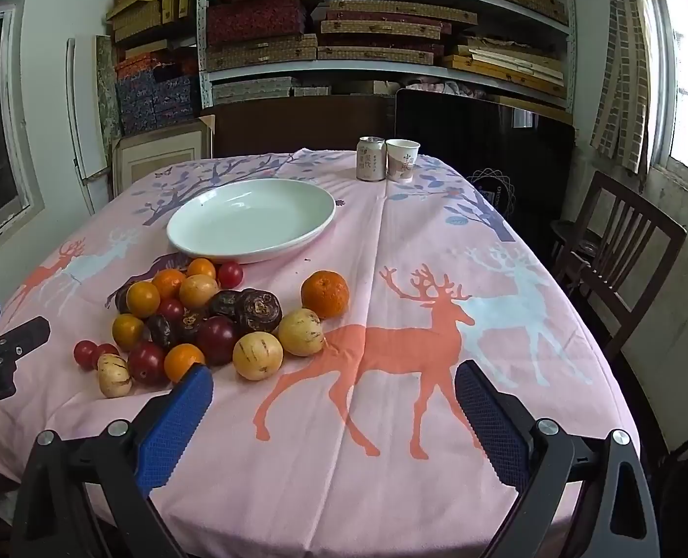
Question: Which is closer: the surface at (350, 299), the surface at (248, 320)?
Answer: the surface at (248, 320)

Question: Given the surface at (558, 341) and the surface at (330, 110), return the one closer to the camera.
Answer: the surface at (558, 341)

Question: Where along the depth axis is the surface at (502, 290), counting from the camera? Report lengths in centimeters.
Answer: 32.6 centimeters

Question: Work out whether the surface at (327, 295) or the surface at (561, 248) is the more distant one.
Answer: the surface at (561, 248)

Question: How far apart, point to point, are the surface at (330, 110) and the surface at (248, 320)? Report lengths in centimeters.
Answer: 127.6 centimeters

